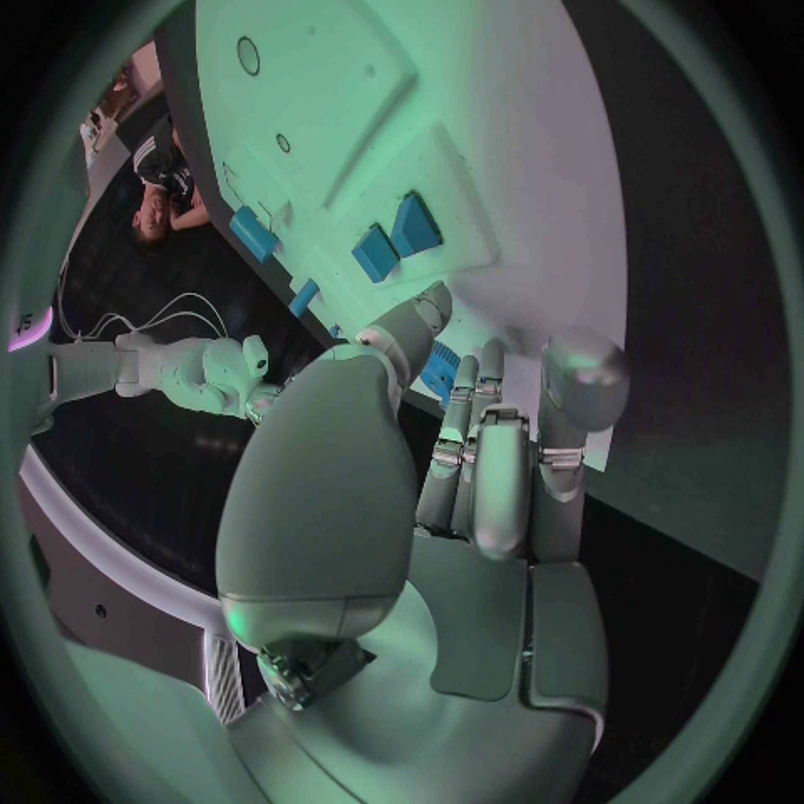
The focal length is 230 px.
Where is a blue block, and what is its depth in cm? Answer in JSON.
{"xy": [376, 252], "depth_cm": 11.3}
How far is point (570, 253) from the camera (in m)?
0.065
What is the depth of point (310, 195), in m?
0.120
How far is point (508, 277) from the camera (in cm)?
9.4
